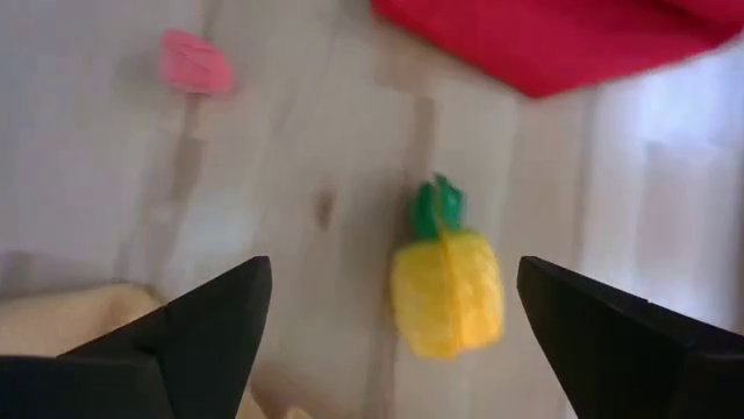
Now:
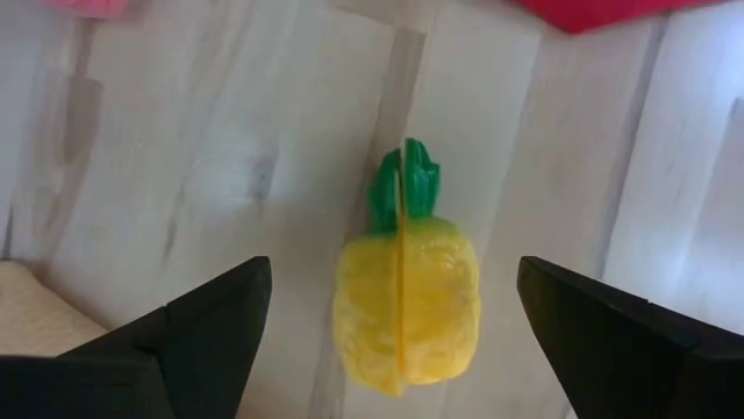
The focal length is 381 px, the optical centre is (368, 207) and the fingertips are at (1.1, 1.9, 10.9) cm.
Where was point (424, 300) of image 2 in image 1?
[468, 282]
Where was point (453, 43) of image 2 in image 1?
[455, 106]
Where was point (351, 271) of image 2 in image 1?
[408, 267]
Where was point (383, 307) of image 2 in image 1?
[438, 289]
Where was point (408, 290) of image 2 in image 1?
[455, 276]
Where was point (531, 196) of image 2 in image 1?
[523, 213]
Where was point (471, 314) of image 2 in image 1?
[498, 292]
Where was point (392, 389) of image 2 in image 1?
[447, 351]
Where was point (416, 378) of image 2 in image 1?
[465, 342]
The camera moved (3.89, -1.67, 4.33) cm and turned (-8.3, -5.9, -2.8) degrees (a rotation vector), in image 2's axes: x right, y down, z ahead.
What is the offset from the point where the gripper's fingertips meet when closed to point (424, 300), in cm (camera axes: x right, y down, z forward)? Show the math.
In image 1: (468, 282)
Lens distortion: small
Corrected for the turn = (468, 282) rotated by (8.3, 5.9, 2.8) degrees = (506, 233)
Shift in x = 506 - 424 = 82 px
Pixels from centre = 506 - 368 = 138 px
Depth = (focal length · move right - pixels from centre · move ahead) / shift = (381 · 3.89 - 138 · 4.33) / 82 = (1482.09 - 597.54) / 82 = 884.55 / 82 = 10.8 cm
Right of the camera = (x - centre x) · depth / focal length = (424 - 368) · 10.8 / 381 = 1.6 cm
Down from the camera = (y - centre y) · depth / focal length = (300 - 207) · 10.8 / 381 = 2.6 cm
From the fingertips = (right, down, depth) - fingertips = (1.6, 2.6, 10.8) - (1.1, 1.9, 10.9) = (0.5, 0.7, -0.1) cm
If I closed now, would that point be between the fingertips? yes
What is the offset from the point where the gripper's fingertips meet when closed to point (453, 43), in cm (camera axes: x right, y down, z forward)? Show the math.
In image 1: (455, 106)
Lens distortion: small
Corrected for the turn = (455, 106) rotated by (8.3, 5.9, 2.8) degrees = (510, 46)
Shift in x = 510 - 453 = 57 px
Pixels from centre = 510 - 368 = 142 px
Depth = (focal length · move right - pixels from centre · move ahead) / shift = (381 · 3.89 - 142 · 4.33) / 57 = (1482.09 - 614.86) / 57 = 867.23 / 57 = 15.2 cm
Right of the camera = (x - centre x) · depth / focal length = (453 - 368) · 15.2 / 381 = 3.4 cm
Down from the camera = (y - centre y) · depth / focal length = (43 - 207) · 15.2 / 381 = -6.5 cm
From the fingertips = (right, down, depth) - fingertips = (3.4, -6.5, 15.2) - (1.1, 1.9, 10.9) = (2.3, -8.4, 4.3) cm
If I closed now, would that point be between the fingertips? no
